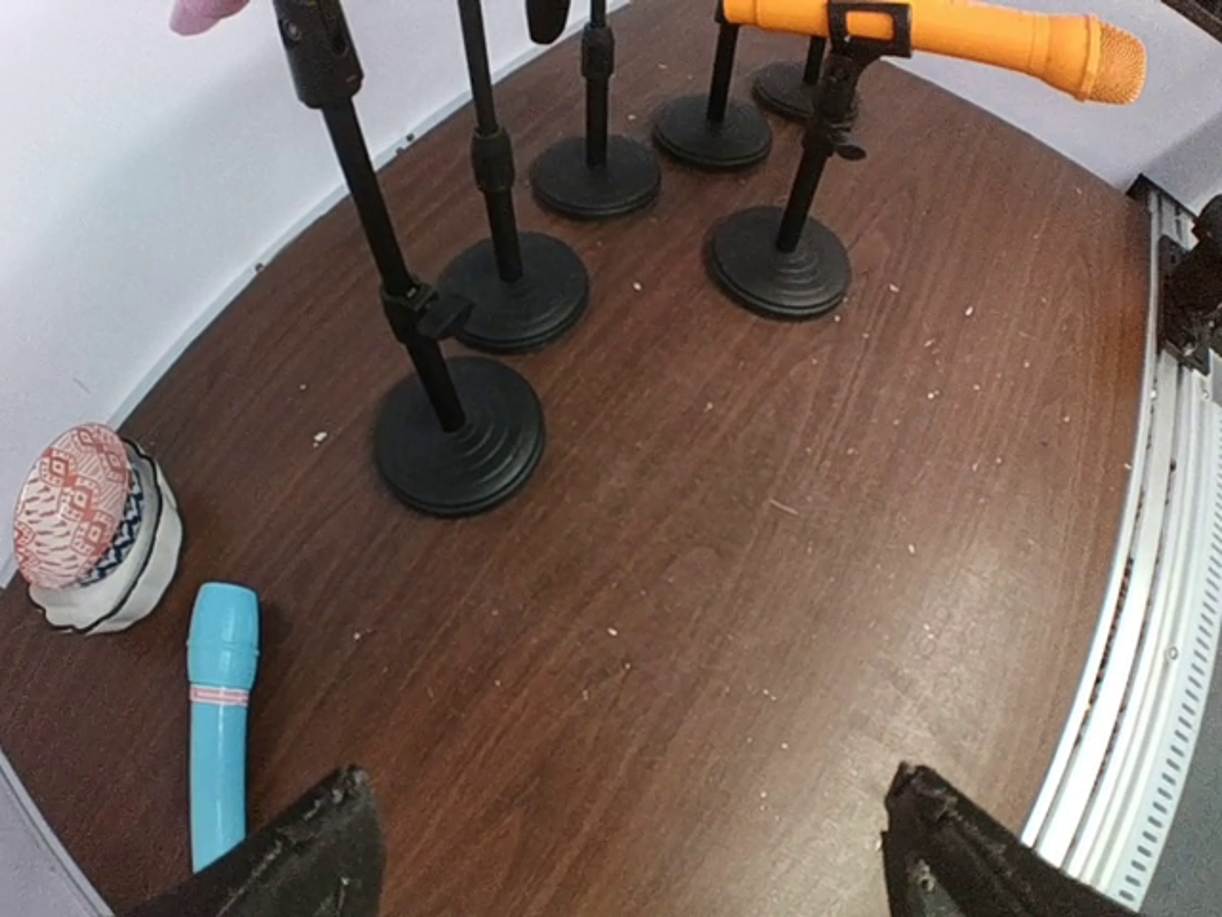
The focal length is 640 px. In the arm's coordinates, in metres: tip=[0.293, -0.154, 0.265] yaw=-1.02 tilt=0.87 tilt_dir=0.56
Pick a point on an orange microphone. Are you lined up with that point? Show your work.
Orange microphone: pixel (1089, 58)
Where the gripper would land if it went straight down: (636, 781)
Error right in the picture ≈ 0.222 m
Error up in the picture ≈ 0.286 m
Picture right, in the arm's axes = (cos(yaw), sin(yaw)) = (cos(-1.02), sin(-1.02)) = (0.523, -0.852)
Picture up, in the arm's axes = (-sin(yaw), cos(yaw)) = (0.852, 0.523)
Move = error right * picture right + error up * picture up = 0.222 * (0.523, -0.852) + 0.286 * (0.852, 0.523) = (0.360, -0.040) m
Target = tip + move = (0.293, -0.154) + (0.360, -0.040) = (0.653, -0.194) m
Length of the move = sqrt(0.360^2 + (-0.040)^2) = 0.362 m
Lined up (within 0.02 m)? 0.362 >= 0.02, so no
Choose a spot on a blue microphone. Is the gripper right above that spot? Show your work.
Blue microphone: pixel (222, 644)
Where the gripper would land if it went straight down: (636, 781)
Error right in the picture ≈ -0.237 m
Error up in the picture ≈ 0.054 m
Picture right, in the arm's axes = (cos(yaw), sin(yaw)) = (cos(-1.02), sin(-1.02)) = (0.523, -0.852)
Picture up, in the arm's axes = (-sin(yaw), cos(yaw)) = (0.852, 0.523)
Move = error right * picture right + error up * picture up = -0.237 * (0.523, -0.852) + 0.054 * (0.852, 0.523) = (-0.078, 0.230) m
Target = tip + move = (0.293, -0.154) + (-0.078, 0.230) = (0.215, 0.076) m
Length of the move = sqrt((-0.078)^2 + 0.230^2) = 0.243 m
Lined up (within 0.02 m)? 0.243 >= 0.02, so no
